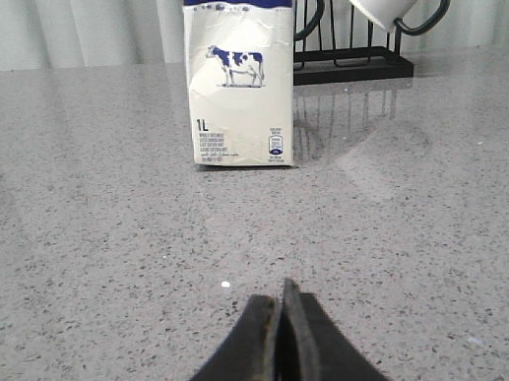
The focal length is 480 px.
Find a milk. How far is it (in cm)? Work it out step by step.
Location: (239, 43)
Edges: (187, 82), (291, 82)
Size in the image = 291 - 187 = 104 px
True size ≈ 7.1 cm
Depth = focal length * true size / size in the image = 480 * 7.1 / 104 = 32.8 cm
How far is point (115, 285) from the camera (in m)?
0.242
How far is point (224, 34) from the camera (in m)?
0.315
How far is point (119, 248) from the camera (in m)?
0.271
